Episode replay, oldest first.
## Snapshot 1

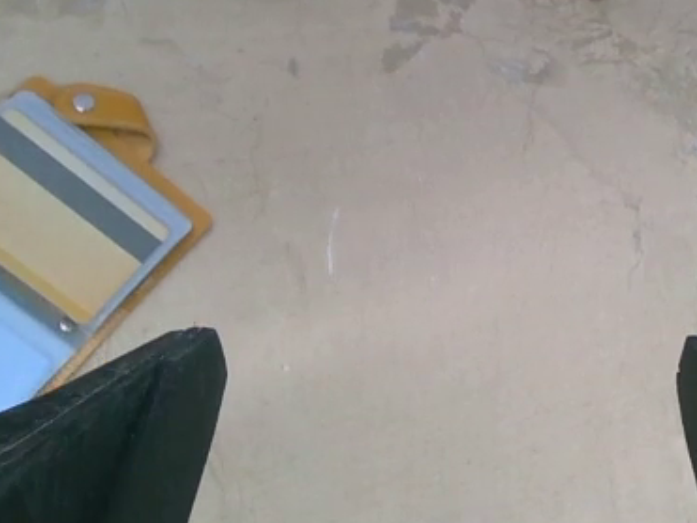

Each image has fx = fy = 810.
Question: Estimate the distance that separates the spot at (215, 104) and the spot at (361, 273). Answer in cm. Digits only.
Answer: 11.5

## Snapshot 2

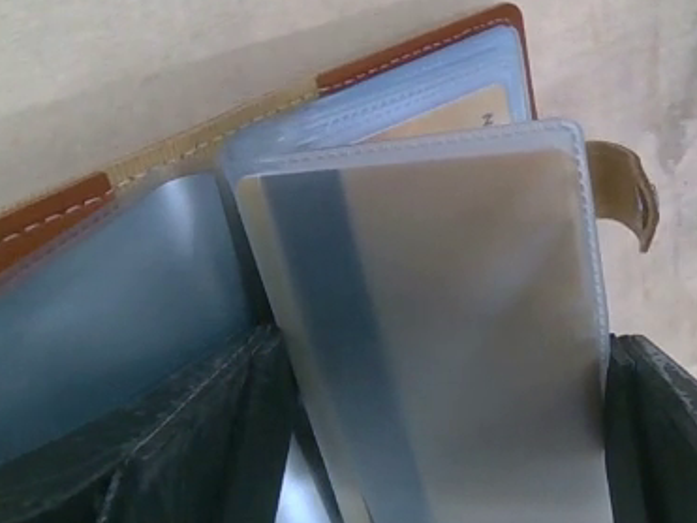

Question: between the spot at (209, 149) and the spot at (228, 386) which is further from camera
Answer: spot at (209, 149)

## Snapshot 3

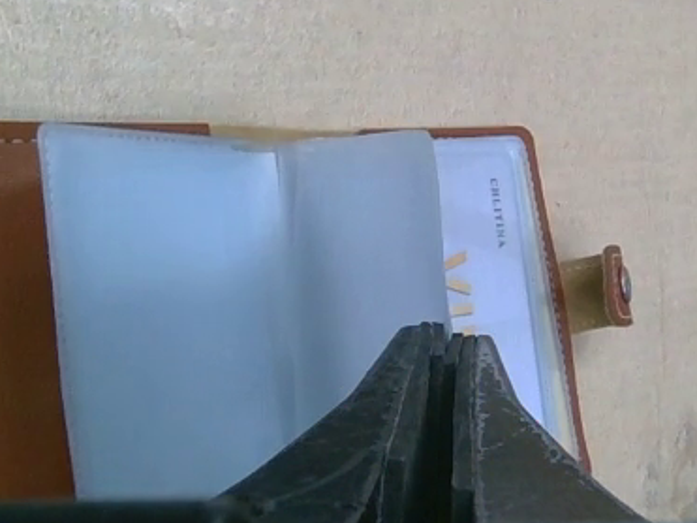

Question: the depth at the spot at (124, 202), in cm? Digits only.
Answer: 15.9

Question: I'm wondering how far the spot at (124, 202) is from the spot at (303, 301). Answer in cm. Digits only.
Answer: 4.2

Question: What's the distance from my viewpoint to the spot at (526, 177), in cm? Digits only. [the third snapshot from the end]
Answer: 48.1

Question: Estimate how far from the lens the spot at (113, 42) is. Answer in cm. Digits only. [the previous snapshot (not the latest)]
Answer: 15.2

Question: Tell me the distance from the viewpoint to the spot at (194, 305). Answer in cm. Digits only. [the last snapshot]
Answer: 16.7

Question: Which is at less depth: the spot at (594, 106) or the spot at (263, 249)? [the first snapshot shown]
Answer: spot at (263, 249)

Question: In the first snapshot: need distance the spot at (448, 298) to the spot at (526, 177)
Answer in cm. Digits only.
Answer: 9.6

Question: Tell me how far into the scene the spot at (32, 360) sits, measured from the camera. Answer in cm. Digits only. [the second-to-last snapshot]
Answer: 12.6

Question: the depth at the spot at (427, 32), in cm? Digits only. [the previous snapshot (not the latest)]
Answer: 18.5

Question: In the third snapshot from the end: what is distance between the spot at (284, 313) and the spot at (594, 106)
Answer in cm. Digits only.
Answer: 25.3

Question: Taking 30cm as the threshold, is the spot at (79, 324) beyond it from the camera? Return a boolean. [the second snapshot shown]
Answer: false

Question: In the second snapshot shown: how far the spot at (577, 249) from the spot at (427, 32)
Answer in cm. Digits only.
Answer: 8.3

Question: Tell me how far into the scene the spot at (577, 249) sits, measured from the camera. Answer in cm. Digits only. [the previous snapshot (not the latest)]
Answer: 12.2

